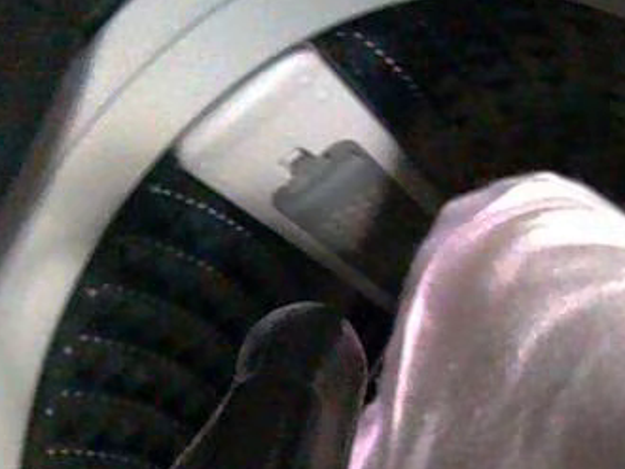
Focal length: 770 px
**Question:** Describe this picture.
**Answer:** A blurry close-up shows a pale curved rim around a dark, dotted interior, with a white panel bearing a grey shape, shiny pinkish-white fabric on the right and a dark rounded gripper tip at the bottom.

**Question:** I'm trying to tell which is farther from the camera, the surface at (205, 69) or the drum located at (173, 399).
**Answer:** The drum located at (173, 399)

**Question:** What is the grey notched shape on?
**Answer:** A white panel

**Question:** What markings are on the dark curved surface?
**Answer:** It has rows of small, light dots.

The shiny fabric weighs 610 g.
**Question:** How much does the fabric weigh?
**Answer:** 610 g

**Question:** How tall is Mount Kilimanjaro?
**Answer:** Mount Kilimanjaro is about 5,895 metres tall.

